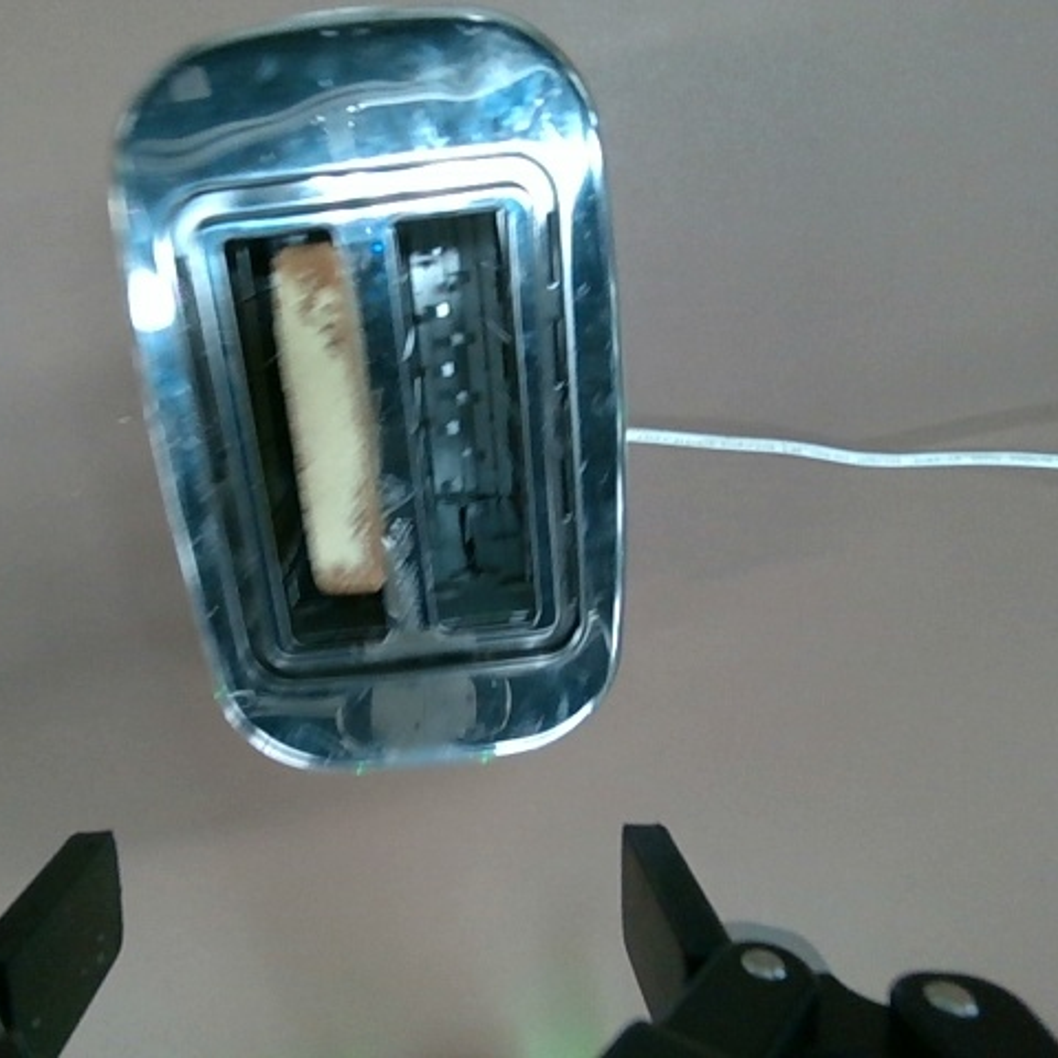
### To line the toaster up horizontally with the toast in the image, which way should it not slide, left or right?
right

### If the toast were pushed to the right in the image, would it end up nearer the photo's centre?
yes

